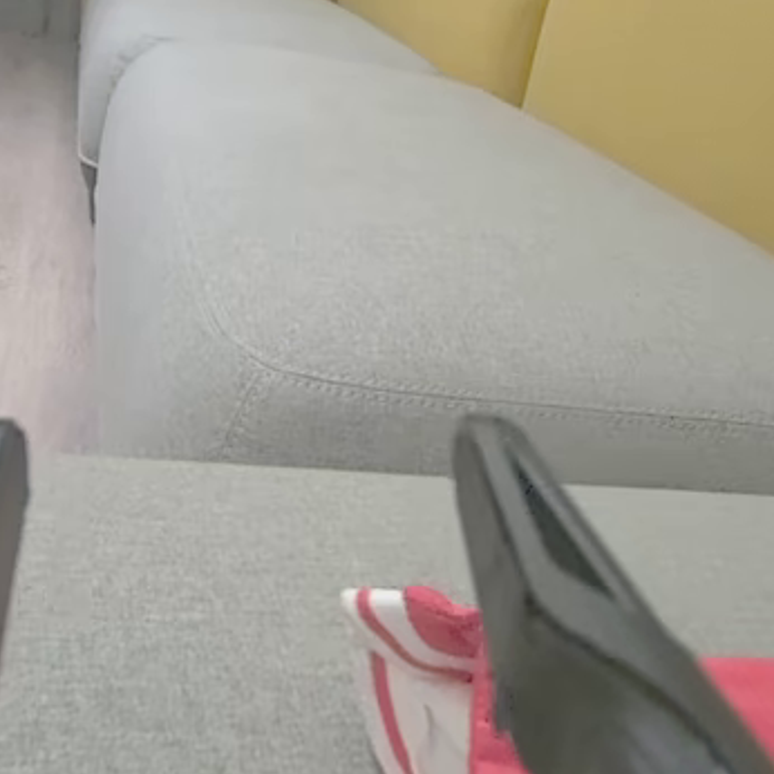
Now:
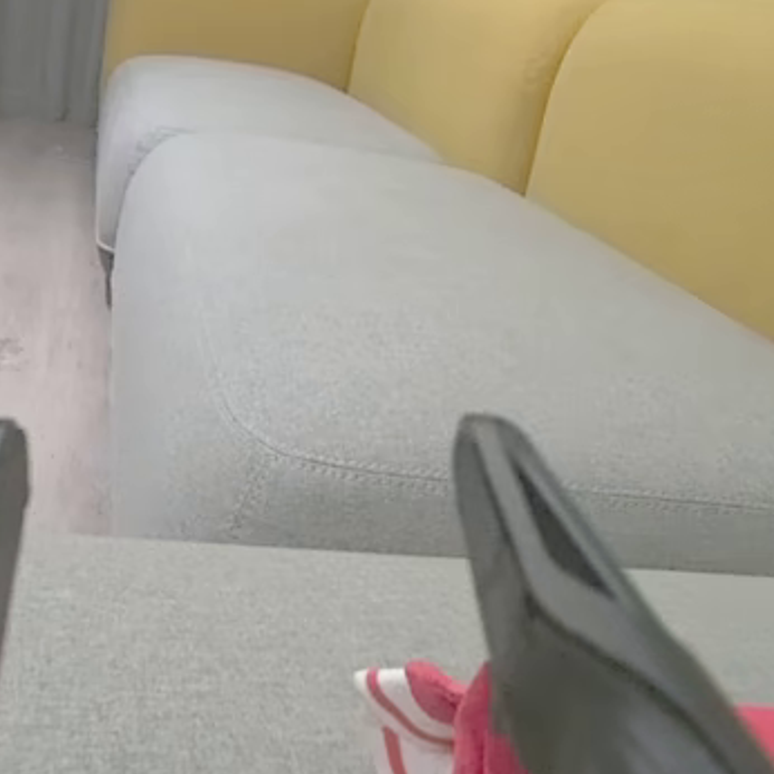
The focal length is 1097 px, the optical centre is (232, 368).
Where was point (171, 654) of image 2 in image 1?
[159, 580]
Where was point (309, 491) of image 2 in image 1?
[303, 408]
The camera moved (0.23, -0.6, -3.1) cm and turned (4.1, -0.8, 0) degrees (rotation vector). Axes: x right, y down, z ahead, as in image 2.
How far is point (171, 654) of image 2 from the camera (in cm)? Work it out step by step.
Match in image 1: (159, 580)
Lens distortion: small
Without the rotation = (159, 580) rotated by (-4.1, 0.8, 0) degrees = (173, 663)
Parallax in y = 663 - 654 = 9 px, too small to triangulate
Depth by eye ≈ 33.9 cm
